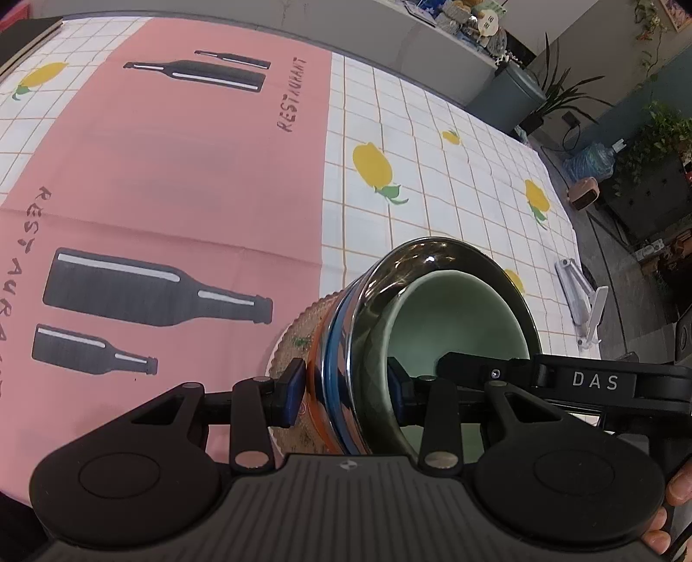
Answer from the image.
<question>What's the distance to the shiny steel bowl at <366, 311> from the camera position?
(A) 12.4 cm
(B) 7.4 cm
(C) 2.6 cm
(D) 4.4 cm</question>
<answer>(A) 12.4 cm</answer>
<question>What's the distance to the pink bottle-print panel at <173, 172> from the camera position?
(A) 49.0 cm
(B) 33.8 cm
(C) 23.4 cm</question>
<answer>(C) 23.4 cm</answer>
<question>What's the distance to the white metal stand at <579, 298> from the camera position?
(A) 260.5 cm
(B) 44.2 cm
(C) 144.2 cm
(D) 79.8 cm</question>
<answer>(B) 44.2 cm</answer>
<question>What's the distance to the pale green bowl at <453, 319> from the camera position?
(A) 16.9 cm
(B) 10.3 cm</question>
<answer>(A) 16.9 cm</answer>
